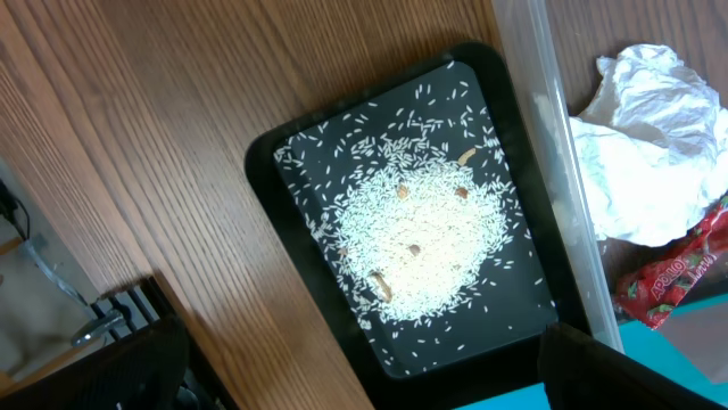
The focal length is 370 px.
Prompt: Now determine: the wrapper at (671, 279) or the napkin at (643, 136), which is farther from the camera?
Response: wrapper

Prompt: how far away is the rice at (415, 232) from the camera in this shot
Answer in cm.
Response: 30.6

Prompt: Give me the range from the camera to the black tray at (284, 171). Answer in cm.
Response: 29.8

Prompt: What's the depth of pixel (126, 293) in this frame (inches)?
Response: 13.0

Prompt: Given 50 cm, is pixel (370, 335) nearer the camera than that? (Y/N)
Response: Y

